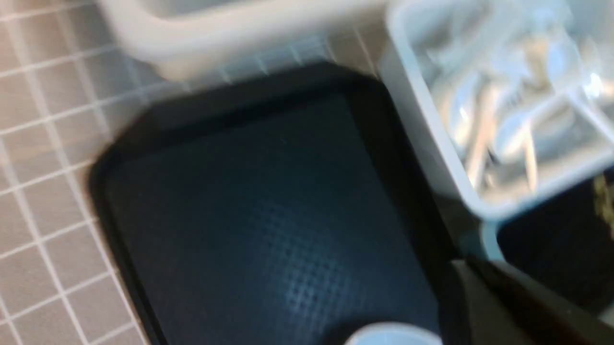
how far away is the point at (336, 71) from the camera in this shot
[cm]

44.3 centimetres

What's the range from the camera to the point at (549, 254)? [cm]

50.4 centimetres

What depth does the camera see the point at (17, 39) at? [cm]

38.4 centimetres

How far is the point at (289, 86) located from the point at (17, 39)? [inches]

9.6 inches

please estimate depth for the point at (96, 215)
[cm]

38.1 centimetres

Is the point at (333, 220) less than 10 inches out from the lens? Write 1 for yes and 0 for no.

0

